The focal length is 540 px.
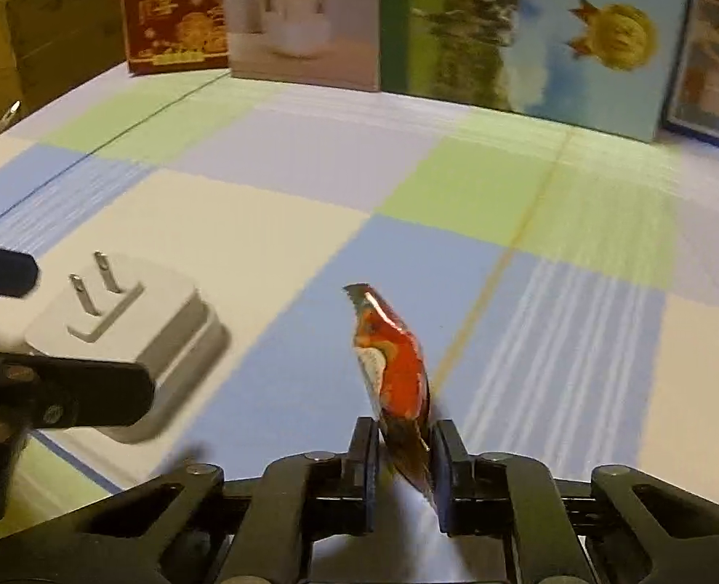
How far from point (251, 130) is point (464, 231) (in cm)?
17.1

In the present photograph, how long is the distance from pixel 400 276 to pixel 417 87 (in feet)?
0.66

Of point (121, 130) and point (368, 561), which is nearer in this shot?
point (368, 561)

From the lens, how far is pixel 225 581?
5.9 cm

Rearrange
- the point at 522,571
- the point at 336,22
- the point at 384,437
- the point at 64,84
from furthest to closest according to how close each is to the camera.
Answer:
1. the point at 64,84
2. the point at 336,22
3. the point at 384,437
4. the point at 522,571

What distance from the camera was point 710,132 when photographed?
1.074ft

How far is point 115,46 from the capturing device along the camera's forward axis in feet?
3.60

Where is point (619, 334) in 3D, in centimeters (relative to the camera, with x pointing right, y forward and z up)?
(10.4, 20.2, -1.7)

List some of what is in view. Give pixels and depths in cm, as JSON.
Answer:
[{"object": "red snack packet", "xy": [395, 367], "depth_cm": 14.2}]

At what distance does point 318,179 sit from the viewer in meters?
0.30

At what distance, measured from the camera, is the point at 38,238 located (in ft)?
0.89

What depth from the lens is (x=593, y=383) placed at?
18.5 cm

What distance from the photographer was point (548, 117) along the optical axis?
34.7 centimetres

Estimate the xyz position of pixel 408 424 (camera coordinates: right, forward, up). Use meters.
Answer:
(0.012, 0.133, -0.033)

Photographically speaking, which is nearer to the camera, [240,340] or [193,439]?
[193,439]

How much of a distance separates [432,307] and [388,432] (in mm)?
92

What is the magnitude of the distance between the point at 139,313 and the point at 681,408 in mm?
199

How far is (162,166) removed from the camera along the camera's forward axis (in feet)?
1.05
